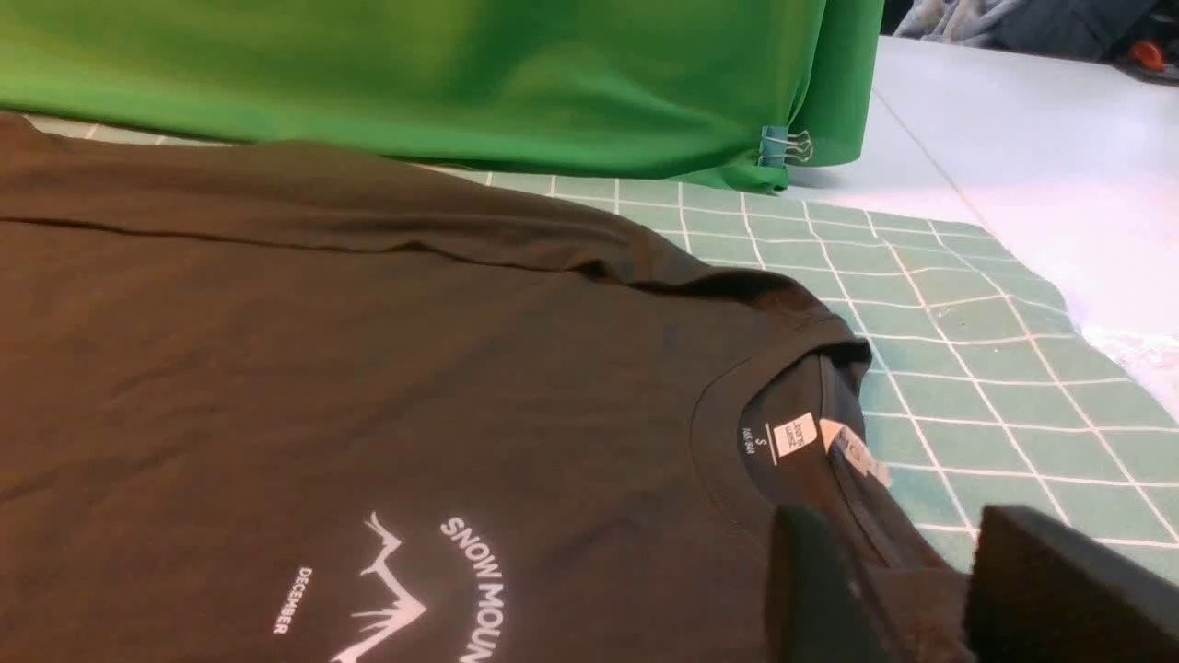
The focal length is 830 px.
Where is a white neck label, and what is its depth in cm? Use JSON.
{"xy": [794, 436], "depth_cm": 42.4}
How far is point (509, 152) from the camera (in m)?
0.653
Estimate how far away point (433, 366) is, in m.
0.440
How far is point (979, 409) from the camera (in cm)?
47.6
